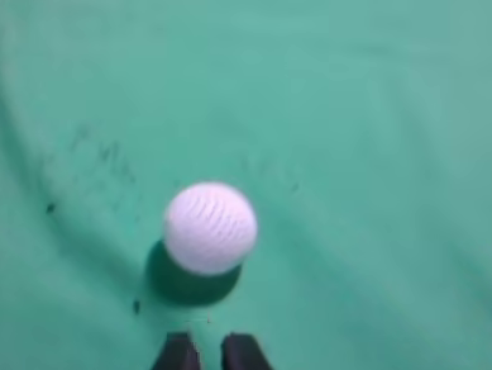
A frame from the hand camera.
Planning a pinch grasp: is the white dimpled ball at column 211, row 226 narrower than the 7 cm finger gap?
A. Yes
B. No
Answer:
A. Yes
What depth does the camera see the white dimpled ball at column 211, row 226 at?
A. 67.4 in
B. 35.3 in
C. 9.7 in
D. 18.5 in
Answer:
C. 9.7 in
